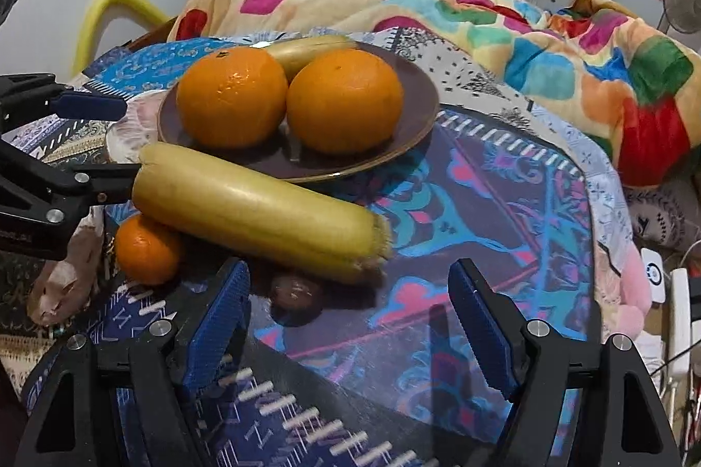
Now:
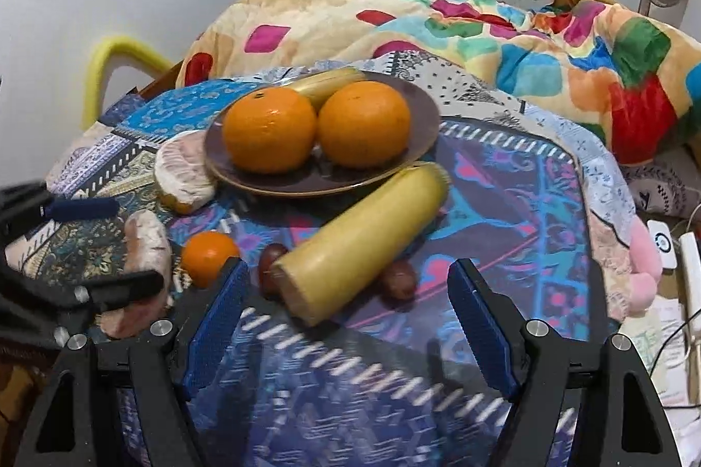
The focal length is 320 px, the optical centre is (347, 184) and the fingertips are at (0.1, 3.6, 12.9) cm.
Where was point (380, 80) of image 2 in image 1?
[372, 51]
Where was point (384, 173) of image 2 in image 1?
[364, 164]
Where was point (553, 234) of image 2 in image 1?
[556, 266]
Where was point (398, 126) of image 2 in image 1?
[385, 107]
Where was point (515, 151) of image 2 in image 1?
[521, 157]
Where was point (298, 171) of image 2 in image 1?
[260, 150]
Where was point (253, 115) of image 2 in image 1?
[213, 77]
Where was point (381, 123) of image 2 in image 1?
[364, 102]
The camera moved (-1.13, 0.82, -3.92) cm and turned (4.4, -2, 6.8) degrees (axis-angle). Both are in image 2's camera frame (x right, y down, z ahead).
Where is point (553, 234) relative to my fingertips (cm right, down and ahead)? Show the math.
In image 1: (556, 266)
Lens distortion: significant, but it mostly cancels in the depth
Without the rotation = (556, 266) rotated by (-4.4, 2, -6.8) degrees = (587, 268)
Disparity in x = 587 − 553 = 34 px
Pixels from centre = 587 − 347 = 240 px
Depth = (focal length × move right − pixels from centre × move ahead) ÷ disparity = (320 × (-1.13) − 240 × (-3.92)) ÷ 34 = (-361.6 − (-940.8)) ÷ 34 = 579.2 ÷ 34 = 17.0 cm
Right of the camera ≈ 13.1 cm
Down from the camera ≈ 3.2 cm
From the fingertips = (right, down, depth) − fingertips = (13.1, 3.2, 17.0) − (0.1, 3.6, 12.9) = (13.0, -0.4, 4.1) cm
Between the fingers? no
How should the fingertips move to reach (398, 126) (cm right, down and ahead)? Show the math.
In image 1: (385, 107)
Lens distortion: small
Without the rotation = (385, 107) rotated by (-4.4, 2, -6.8) degrees = (388, 128)
Disparity in x = 388 − 398 = -10 px
Pixels from centre = 388 − 347 = 41 px
Depth = (focal length × move right − pixels from centre × move ahead) ÷ disparity = (320 × (-1.13) − 41 × (-3.92)) ÷ (-10) = (-361.6 − (-160.72)) ÷ (-10) = -200.88 ÷ (-10) = 20.1 cm
Right of the camera = (x − centre x) × depth ÷ focal length = (398 − 347) × 20.1 ÷ 320 = 3.2 cm
Down from the camera = (y − centre y) × depth ÷ focal length = (126 − 184) × 20.1 ÷ 320 = -3.6 cm
From the fingertips = (right, down, depth) − fingertips = (3.2, -3.6, 20.1) − (0.1, 3.6, 12.9) = (3.1, -7.2, 7.2) cm
Between the fingers? no
